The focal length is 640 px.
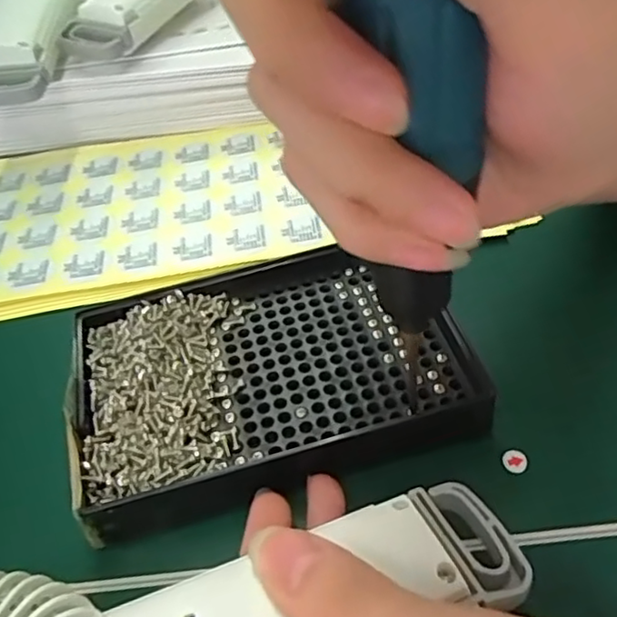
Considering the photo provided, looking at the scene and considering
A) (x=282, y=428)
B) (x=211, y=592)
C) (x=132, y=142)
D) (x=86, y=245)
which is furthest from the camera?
(x=132, y=142)

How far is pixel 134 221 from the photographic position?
31.9cm

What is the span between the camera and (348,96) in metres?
0.121

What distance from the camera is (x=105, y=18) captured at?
13.53 inches

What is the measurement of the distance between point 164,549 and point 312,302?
107 millimetres

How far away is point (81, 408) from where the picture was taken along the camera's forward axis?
22.5 cm

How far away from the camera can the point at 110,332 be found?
0.251 metres

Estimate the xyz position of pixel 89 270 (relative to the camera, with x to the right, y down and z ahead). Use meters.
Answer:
(-0.102, -0.018, 0.298)

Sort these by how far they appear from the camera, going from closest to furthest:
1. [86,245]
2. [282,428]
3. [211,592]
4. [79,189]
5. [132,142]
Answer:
[211,592] → [282,428] → [86,245] → [79,189] → [132,142]

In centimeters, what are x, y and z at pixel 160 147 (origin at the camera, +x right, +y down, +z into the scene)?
(-8.4, -9.1, 36.5)

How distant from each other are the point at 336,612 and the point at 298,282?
154mm

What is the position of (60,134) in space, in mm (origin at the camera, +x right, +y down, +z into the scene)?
(-146, -102, 377)

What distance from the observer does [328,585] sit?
0.456 feet

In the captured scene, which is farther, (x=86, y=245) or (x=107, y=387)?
(x=86, y=245)

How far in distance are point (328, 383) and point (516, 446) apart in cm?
6.9

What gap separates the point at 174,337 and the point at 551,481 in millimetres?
144

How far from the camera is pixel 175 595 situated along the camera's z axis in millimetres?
159

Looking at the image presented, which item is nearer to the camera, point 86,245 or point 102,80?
point 86,245

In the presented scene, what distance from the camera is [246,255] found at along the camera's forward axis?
0.967ft

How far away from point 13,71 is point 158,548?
0.252m

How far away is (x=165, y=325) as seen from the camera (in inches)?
9.69

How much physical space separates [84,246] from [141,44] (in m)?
0.124

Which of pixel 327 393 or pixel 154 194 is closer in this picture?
pixel 327 393
